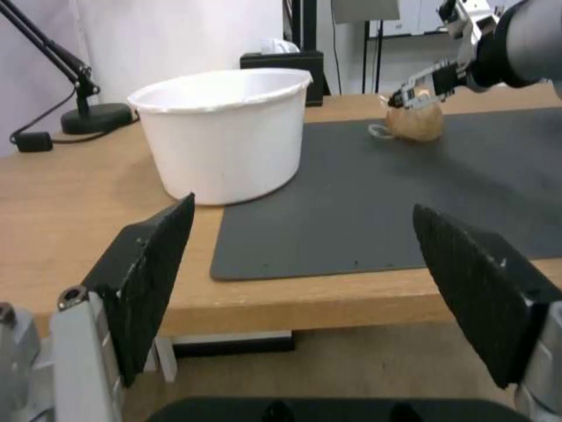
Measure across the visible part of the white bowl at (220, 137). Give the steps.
Physical size: about 18.1 cm
Opposite edges: (148, 145), (303, 128)
Apparent size = sqrt((303 - 148)^2 + (145 - 128)^2) = 156 px
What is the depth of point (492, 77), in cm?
33.1
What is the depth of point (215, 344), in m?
1.175
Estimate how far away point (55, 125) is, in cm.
80.1
